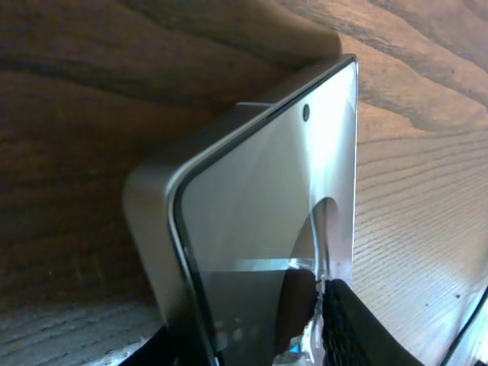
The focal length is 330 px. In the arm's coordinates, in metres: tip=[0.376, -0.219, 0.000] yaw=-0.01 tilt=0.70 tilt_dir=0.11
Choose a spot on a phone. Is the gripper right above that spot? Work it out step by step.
Phone: at (239, 198)
Going straight down, the gripper lands at: (262, 300)
Error right in the picture ≈ -0.016 m
Error up in the picture ≈ 0.041 m
Picture right, in the arm's axes = (cos(yaw), sin(yaw)) = (cos(-0.01), sin(-0.01)) = (1.000, -0.010)
Picture up, in the arm's axes = (-sin(yaw), cos(yaw)) = (0.010, 1.000)
Move = error right × picture right + error up × picture up = -0.016 × (1.000, -0.010) + 0.041 × (0.010, 1.000) = (-0.016, 0.041) m
Target = tip + move = (0.376, -0.219) + (-0.016, 0.041) = (0.360, -0.178) m
Distance to move = √((-0.016)² + 0.041²) = 0.044 m
Lined up (within 0.02 m)? 0.044 ≥ 0.02, so no
